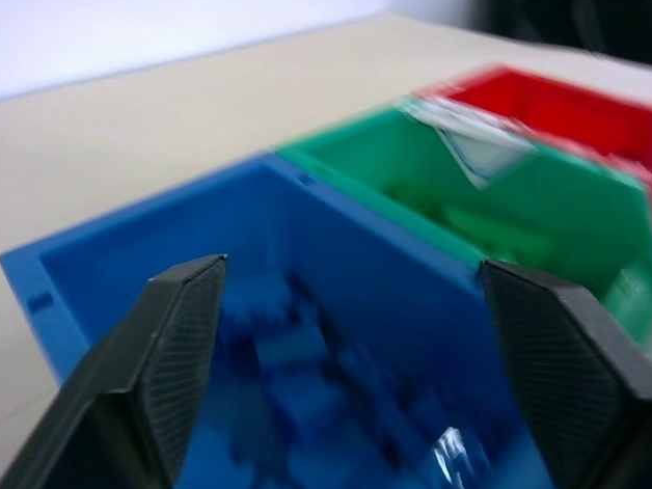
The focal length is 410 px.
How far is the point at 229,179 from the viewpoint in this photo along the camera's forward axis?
0.598 feet

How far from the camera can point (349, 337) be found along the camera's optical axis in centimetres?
19.9

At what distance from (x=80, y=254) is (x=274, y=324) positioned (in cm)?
8.9

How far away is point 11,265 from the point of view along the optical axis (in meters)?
0.139

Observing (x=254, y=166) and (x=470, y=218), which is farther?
(x=470, y=218)

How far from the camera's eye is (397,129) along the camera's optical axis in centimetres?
24.9

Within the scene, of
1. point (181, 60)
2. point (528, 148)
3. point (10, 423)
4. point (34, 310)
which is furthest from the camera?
point (181, 60)

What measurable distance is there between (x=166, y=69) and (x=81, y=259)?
48.2 cm

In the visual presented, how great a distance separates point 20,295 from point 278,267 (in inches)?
4.45

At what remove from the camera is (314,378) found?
0.180m

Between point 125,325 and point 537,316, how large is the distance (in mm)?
71

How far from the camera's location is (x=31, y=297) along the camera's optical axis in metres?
0.129

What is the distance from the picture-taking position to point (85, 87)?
487 mm

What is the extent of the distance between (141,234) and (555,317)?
0.488 ft

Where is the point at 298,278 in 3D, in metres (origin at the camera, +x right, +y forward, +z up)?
(-0.014, 0.213, -0.018)

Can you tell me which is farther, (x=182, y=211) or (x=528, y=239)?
(x=528, y=239)

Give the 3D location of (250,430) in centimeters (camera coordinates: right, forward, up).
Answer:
(-3.1, 16.6, -7.6)

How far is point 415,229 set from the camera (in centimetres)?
16.0

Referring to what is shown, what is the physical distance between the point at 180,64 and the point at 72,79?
0.142 m

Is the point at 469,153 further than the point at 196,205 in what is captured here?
Yes

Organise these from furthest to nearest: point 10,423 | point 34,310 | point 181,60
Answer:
point 181,60
point 10,423
point 34,310

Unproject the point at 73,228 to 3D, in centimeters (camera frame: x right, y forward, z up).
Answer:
(-9.5, 15.3, 0.6)

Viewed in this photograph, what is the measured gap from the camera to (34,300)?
12.8 cm
